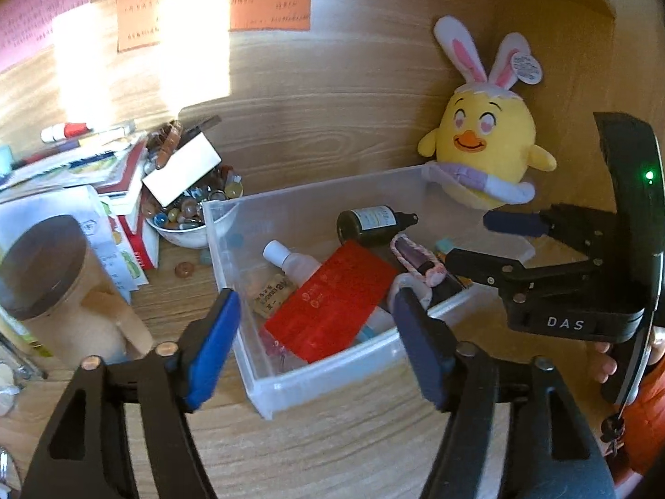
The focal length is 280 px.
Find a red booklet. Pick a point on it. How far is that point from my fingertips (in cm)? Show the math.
Where the fingertips would meet: pixel (317, 294), depth ≈ 13.1 cm
Red booklet: pixel (321, 318), depth ≈ 18.6 cm
Ahead = object depth − fingertip depth = 18.6 − 13.1 = 5.5 cm
Right of the fingertips ≈ 0.3 cm
Down from the fingertips ≈ 3.3 cm
Straight-line distance = √(ahead² + right² + down²) = √(5.5² + 0.3² + 3.3²) = 6.4 cm
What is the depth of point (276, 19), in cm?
24.2
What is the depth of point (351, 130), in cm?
36.4
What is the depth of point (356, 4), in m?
0.255
